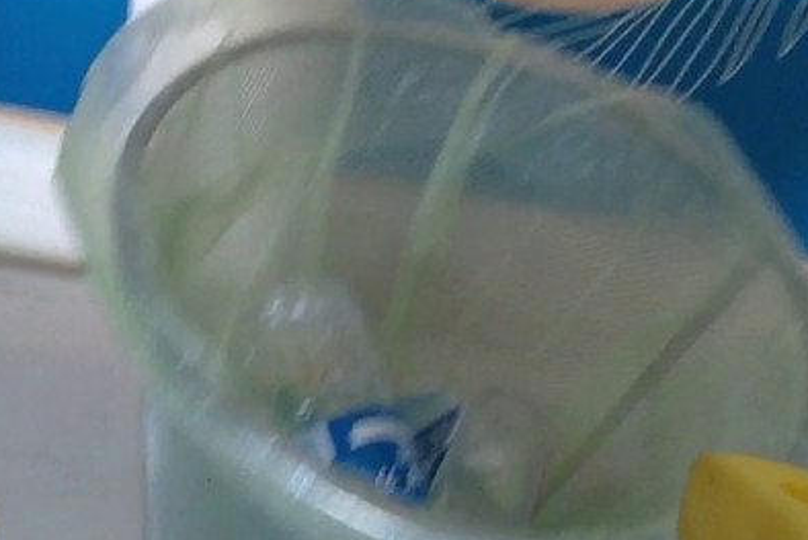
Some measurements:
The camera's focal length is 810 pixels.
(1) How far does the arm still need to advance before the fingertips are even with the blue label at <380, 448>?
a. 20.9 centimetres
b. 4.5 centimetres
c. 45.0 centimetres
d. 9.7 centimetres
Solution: a.
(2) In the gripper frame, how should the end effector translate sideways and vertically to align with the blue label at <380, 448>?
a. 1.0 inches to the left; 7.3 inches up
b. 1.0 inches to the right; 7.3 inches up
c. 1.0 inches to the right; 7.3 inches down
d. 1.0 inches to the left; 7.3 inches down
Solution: c.
